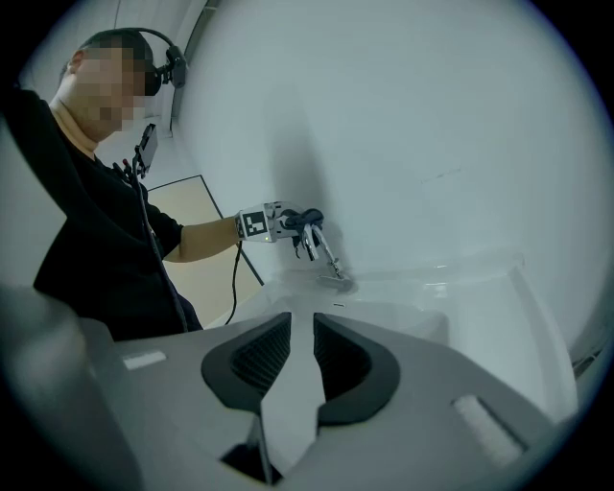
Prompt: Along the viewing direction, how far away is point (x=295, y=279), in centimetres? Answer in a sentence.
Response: In camera coordinates, point (x=295, y=279) has a depth of 73.1 cm.

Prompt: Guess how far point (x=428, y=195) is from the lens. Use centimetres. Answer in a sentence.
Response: Point (x=428, y=195) lies at roughly 26.6 cm from the camera.

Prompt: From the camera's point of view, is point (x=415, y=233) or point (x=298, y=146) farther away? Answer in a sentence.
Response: Checking point (x=298, y=146) against point (x=415, y=233), the farther from the camera turns out to be point (x=298, y=146).

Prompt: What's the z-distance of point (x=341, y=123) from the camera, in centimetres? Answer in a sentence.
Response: From where the picture was taken, point (x=341, y=123) is about 31.2 cm away.

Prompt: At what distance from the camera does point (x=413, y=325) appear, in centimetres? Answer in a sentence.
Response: Along the camera's viewing axis, point (x=413, y=325) is 28.6 cm out.

